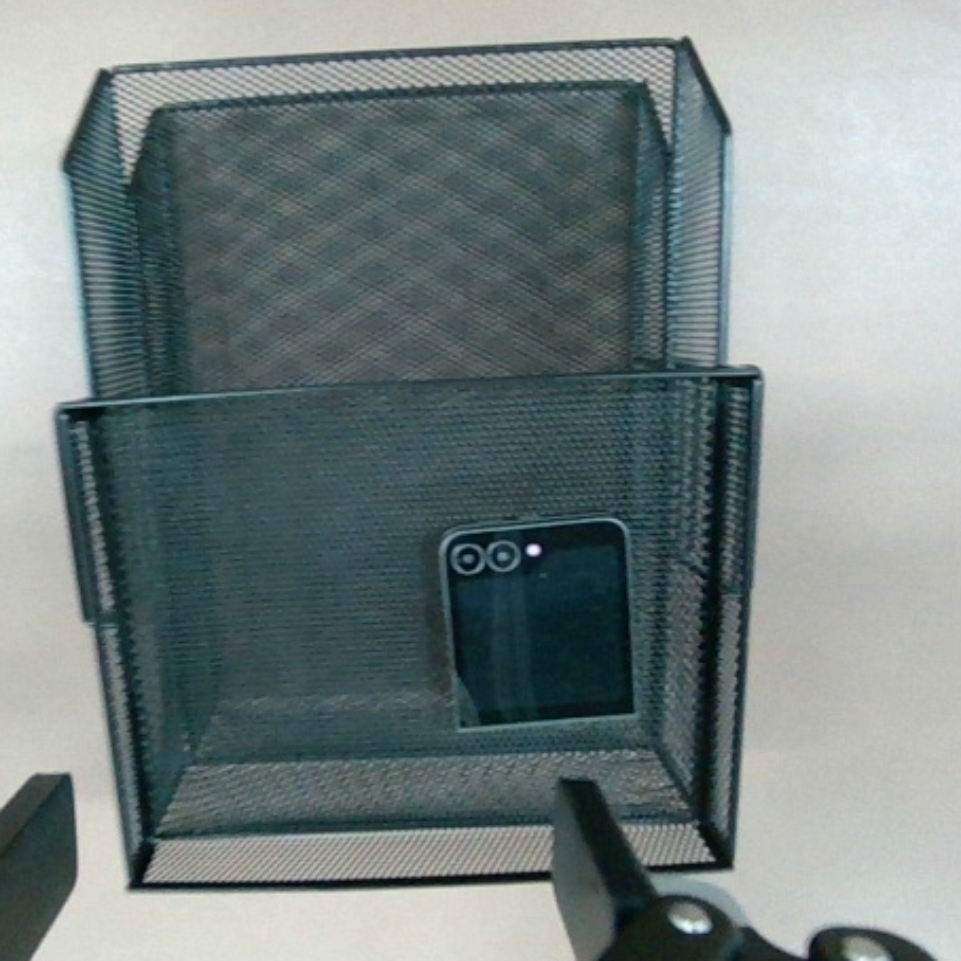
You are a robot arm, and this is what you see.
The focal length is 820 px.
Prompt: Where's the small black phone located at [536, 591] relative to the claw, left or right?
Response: My answer: right.

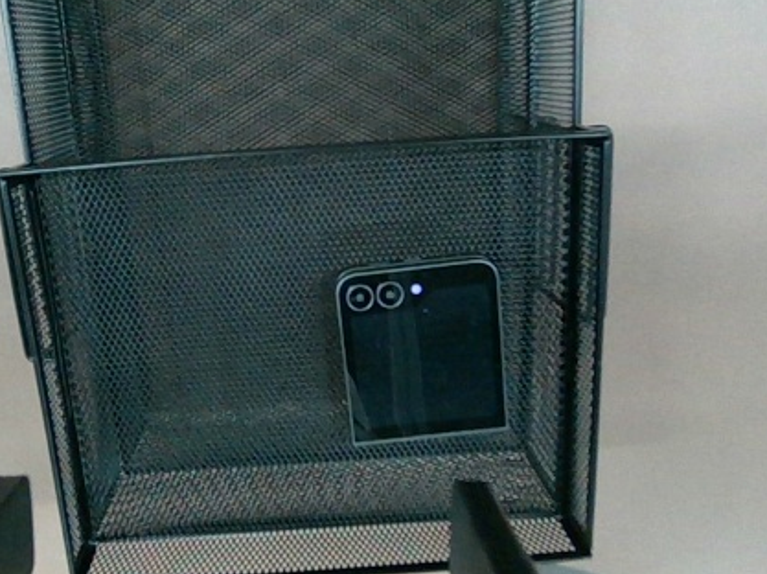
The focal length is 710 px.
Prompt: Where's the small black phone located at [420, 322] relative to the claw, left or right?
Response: My answer: right.

